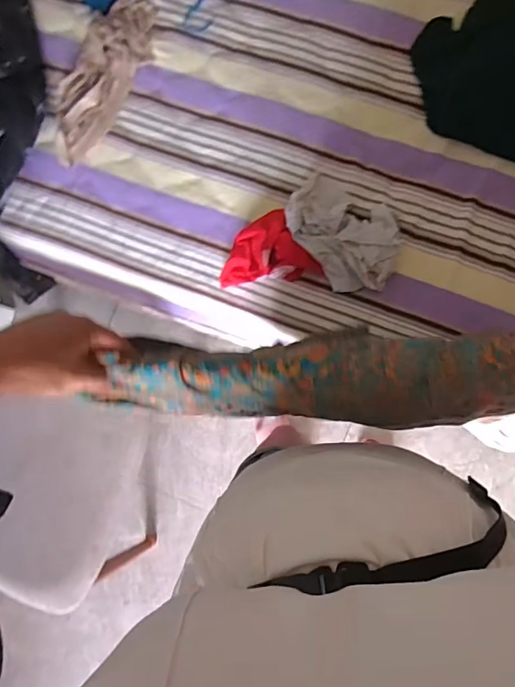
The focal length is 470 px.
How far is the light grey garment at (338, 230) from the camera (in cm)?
91.8
